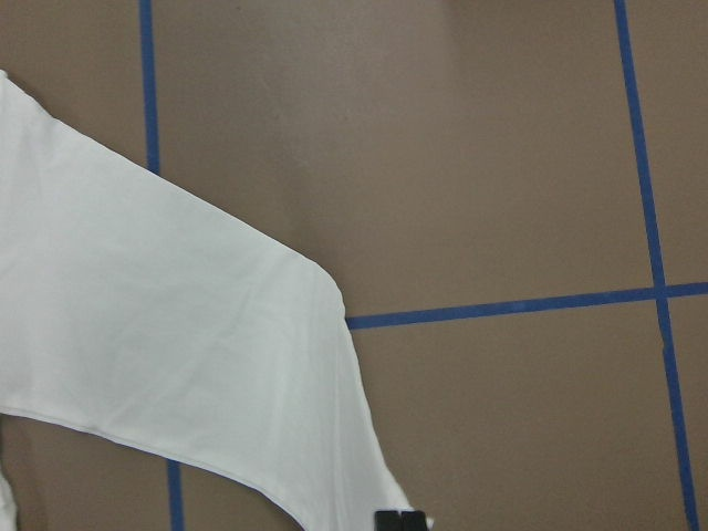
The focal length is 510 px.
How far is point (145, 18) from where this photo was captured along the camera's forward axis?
41.9 cm

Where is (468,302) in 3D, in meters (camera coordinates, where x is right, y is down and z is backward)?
(0.091, 0.031, -0.412)

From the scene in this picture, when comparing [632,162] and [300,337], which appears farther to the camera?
[632,162]

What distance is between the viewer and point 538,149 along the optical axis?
427 mm

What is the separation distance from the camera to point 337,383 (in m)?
0.390

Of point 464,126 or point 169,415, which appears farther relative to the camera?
point 464,126

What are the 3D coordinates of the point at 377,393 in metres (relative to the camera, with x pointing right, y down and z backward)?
(0.018, 0.102, -0.402)

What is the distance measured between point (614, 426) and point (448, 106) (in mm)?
293

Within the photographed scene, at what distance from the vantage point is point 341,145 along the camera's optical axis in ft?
1.372

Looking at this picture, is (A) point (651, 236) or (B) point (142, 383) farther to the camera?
(A) point (651, 236)

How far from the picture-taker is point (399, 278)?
0.411 m

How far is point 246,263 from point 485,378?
0.691 ft

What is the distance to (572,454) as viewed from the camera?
406mm

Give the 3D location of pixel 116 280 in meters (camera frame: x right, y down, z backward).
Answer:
(-0.186, 0.013, -0.398)

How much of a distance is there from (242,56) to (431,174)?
0.183m

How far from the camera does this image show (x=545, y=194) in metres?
0.424

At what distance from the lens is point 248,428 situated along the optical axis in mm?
392

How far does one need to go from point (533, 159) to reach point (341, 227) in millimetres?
171

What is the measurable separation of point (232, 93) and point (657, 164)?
36.0 centimetres

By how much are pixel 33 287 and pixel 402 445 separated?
310 millimetres

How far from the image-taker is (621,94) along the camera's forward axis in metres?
0.436
